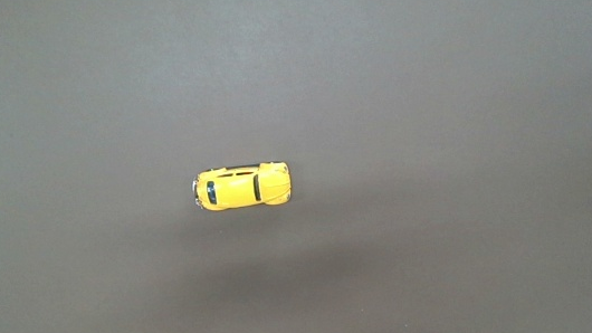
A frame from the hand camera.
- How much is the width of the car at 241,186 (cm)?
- About 4.5 cm
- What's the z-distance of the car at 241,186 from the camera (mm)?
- About 467 mm
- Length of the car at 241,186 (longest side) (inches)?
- About 4.2 in
